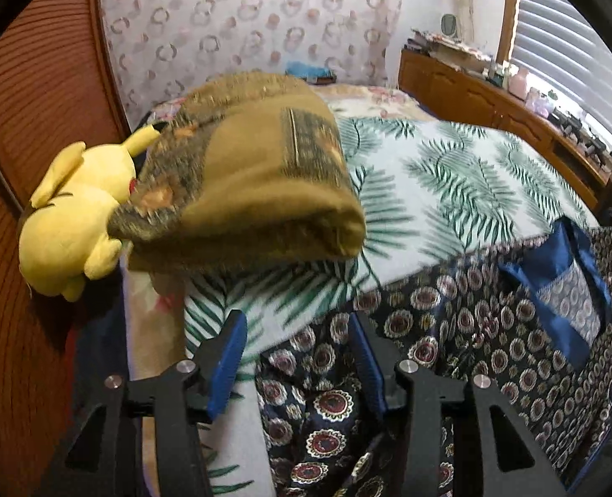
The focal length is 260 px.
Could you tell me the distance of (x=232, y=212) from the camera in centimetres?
13.8

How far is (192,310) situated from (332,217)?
0.106 m

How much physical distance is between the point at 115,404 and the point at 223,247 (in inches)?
4.43

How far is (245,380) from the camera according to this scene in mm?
126

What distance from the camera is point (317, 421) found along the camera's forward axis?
101 millimetres

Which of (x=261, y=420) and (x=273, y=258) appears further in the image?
(x=273, y=258)

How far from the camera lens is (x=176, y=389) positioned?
62 millimetres

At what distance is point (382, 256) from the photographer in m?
0.180

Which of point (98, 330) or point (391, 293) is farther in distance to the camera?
point (98, 330)

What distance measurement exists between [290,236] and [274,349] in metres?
0.067

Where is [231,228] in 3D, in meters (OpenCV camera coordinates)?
(-0.043, -0.011, 0.143)

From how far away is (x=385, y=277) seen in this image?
0.169 m

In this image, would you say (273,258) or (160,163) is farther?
(160,163)

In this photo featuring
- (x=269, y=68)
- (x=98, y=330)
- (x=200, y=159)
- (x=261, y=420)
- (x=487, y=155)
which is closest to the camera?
(x=261, y=420)

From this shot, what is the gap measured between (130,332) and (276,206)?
0.402 meters

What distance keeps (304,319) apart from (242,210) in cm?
7.4

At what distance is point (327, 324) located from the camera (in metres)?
0.139

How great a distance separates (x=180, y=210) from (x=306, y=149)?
89mm

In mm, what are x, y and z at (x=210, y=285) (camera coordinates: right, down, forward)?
(-64, 25, 164)

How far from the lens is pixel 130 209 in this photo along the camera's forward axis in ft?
0.471

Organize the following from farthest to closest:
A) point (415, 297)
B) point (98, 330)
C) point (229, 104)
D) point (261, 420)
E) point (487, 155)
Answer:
point (98, 330) → point (487, 155) → point (229, 104) → point (415, 297) → point (261, 420)

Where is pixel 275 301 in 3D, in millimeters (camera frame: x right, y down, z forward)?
(-19, 33, 157)

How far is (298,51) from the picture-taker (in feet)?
5.041
